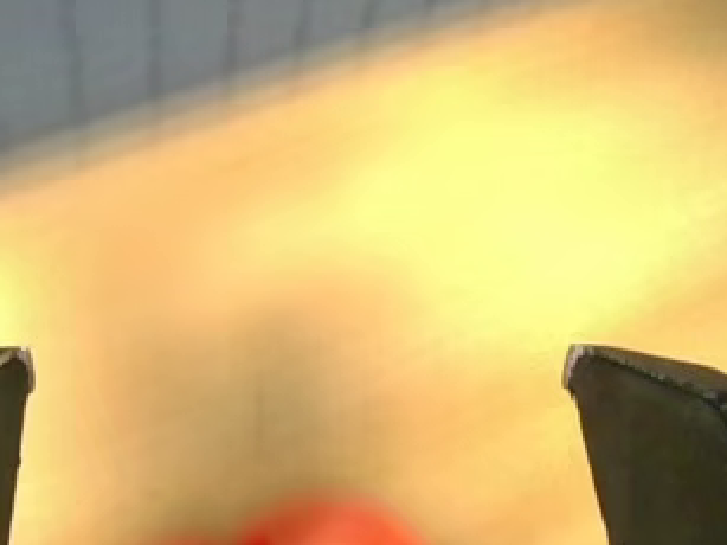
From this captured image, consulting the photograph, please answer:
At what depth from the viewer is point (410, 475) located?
0.237m

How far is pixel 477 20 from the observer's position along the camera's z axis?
0.332m

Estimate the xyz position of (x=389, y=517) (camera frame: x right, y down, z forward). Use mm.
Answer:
(6, 60, 230)

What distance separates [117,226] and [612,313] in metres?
0.142

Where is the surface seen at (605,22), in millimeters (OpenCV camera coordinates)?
(84, -88, 346)

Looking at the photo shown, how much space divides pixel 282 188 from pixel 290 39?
46 mm

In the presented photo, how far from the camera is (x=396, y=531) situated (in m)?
0.228

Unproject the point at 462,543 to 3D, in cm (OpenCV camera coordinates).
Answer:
(2.4, 6.6, 23.0)

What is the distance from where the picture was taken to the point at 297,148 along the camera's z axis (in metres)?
0.289

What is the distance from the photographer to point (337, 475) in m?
0.234

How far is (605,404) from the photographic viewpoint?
0.106 m

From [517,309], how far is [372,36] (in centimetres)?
10.2

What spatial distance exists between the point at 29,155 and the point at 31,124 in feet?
0.043

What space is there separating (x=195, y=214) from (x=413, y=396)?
3.20 inches

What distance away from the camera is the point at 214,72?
279 millimetres

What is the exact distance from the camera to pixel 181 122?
286 mm

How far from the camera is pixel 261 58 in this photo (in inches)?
11.23

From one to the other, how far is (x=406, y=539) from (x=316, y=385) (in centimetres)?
4.5
